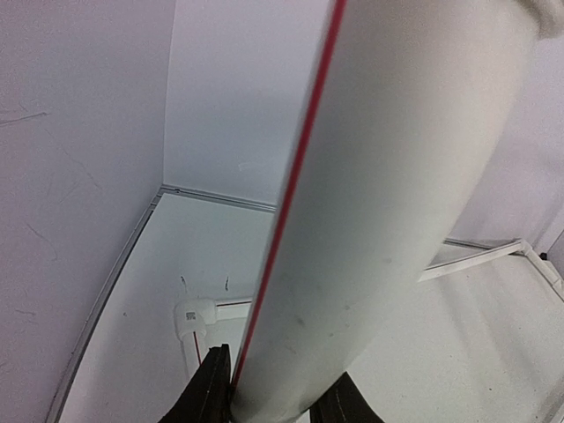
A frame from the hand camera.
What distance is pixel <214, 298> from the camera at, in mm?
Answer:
387 mm.
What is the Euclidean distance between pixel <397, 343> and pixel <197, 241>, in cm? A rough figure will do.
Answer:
34 cm.
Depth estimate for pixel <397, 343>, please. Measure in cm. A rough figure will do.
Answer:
38 cm.
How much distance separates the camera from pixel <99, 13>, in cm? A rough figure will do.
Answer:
22 cm.
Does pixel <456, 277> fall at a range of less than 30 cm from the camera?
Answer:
No.
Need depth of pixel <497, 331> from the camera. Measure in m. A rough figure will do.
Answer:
0.42 m.
